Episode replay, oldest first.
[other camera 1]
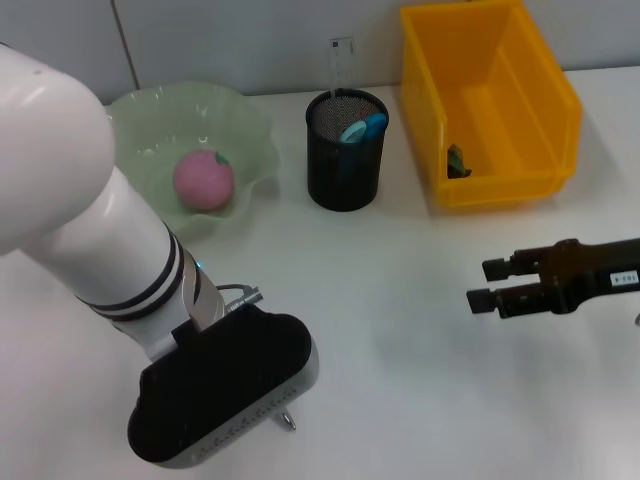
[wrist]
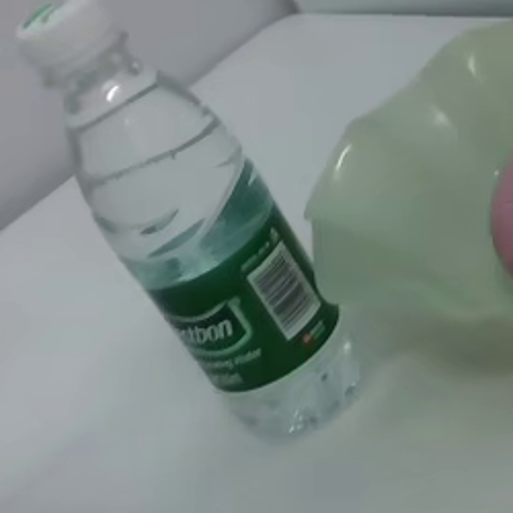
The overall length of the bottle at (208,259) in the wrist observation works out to 17.8 cm.
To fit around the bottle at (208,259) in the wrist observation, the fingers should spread 5.8 cm.
